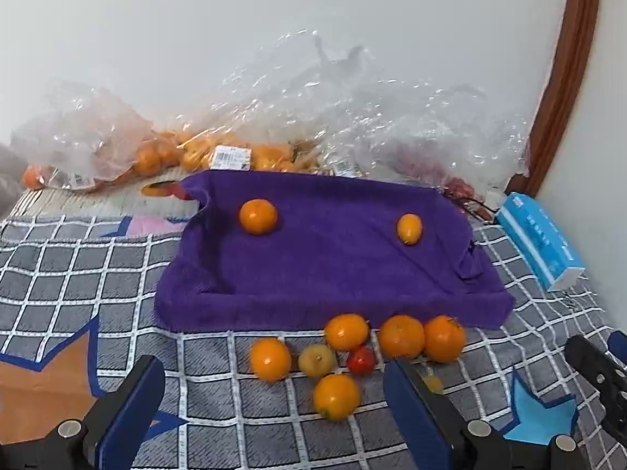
Q: For my lab report, what is the width of the oval orange fruit at (348, 332)? No need to be exact. Reply in plain English.
A: Something like 37 mm.
Q: Report the depth value at the oval orange fruit at (348, 332). No need to be exact. Reply in plain English.
A: Approximately 264 mm.
